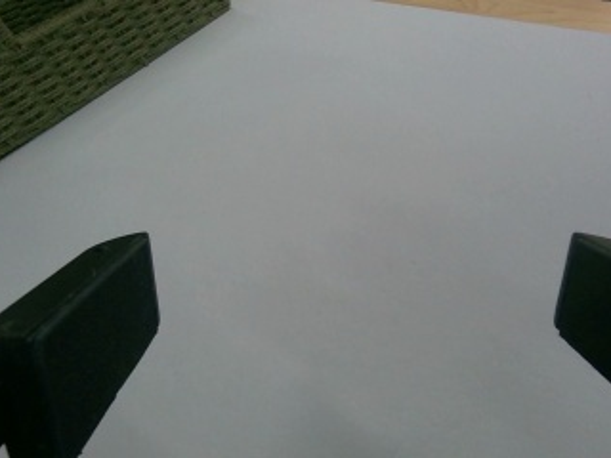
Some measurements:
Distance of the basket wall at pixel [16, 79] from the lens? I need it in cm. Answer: 36.3
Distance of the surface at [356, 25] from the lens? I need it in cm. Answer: 41.8
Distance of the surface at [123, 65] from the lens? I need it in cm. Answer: 42.6
